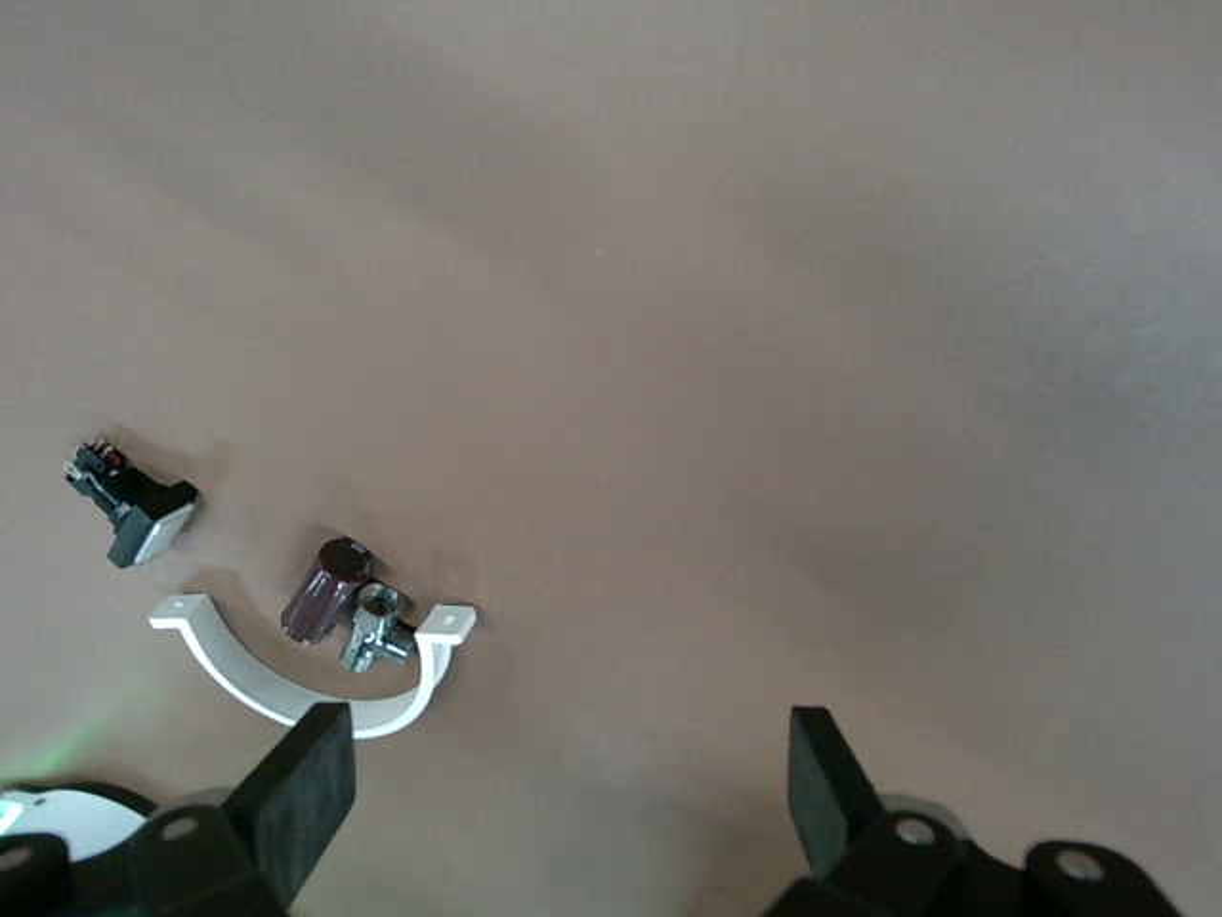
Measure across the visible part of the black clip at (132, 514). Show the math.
Physical span ≈ 6.4 cm
Endpoints: (66, 481), (176, 536)
Apparent span = sqrt((176 - 66)^2 + (536 - 481)^2) = 123 px
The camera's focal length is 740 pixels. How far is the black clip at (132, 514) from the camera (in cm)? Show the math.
Distance = focal length * physical span / apparent span = 740 * 6.4 / 123 = 38.5 cm
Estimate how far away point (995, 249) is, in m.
0.276
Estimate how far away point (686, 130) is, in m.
0.275
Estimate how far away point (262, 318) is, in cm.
34.6
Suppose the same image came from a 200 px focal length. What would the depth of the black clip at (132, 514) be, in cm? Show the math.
Distance = focal length * physical span / apparent span = 200 * 6.4 / 123 = 10.4 cm
